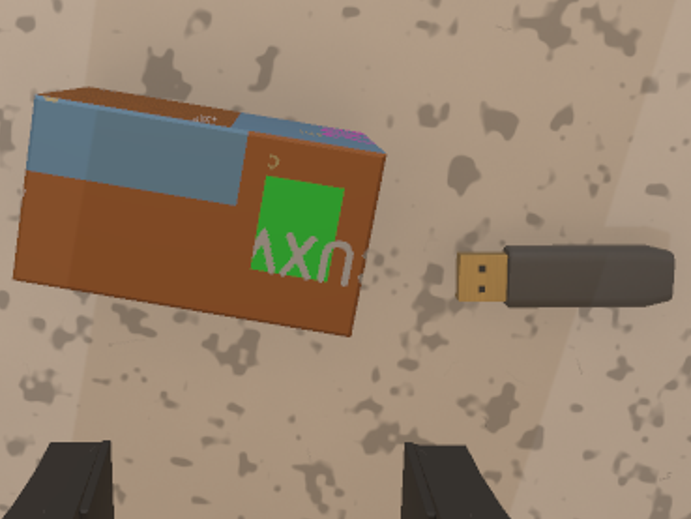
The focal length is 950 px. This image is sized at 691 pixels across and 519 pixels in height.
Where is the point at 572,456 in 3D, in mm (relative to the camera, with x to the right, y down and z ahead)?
(60, 52, 262)

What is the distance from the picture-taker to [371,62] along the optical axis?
237mm

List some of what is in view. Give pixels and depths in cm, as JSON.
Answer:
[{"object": "box", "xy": [197, 208], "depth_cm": 18.6}, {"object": "plug", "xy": [568, 276], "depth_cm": 24.2}]

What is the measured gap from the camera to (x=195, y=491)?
258mm

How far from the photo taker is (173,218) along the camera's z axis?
0.186m

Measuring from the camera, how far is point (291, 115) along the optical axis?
0.238 metres

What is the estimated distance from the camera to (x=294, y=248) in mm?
189

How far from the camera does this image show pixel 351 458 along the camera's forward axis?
258 millimetres

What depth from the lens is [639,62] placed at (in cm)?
24.2

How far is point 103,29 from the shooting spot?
231 millimetres

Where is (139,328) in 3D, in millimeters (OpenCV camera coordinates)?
(-54, 18, 247)
